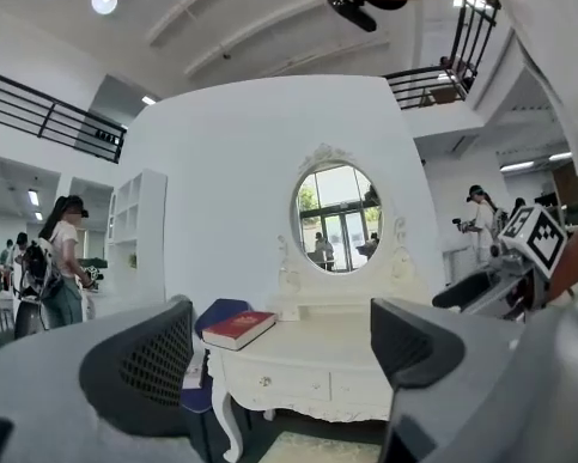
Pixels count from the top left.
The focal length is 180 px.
(1) Estimate the distance between the camera and pixel [207, 239]. (Unit: m)
Solution: 1.23
(2) Give an estimate of the distance between pixel [156, 150] and pixel [154, 177]. (Unit: m)
Solution: 0.69
(3) Please estimate how far pixel [388, 340] lies from pixel [207, 239]. (Unit: m)
Solution: 1.32
(4) depth of pixel [148, 90]
(Unit: m)
Solution: 2.99
(5) Between pixel [156, 150] and pixel [311, 278], what's closest to the camera?
Solution: pixel [311, 278]
(6) Find the depth of pixel [154, 177]. (Unit: m)
Solution: 1.45
(7) Based on this photo, what's the distance between pixel [311, 278] and pixel [214, 253], in m?
Solution: 0.70
(8) At what distance from the camera does pixel [214, 253] appear, in m?
Solution: 1.19
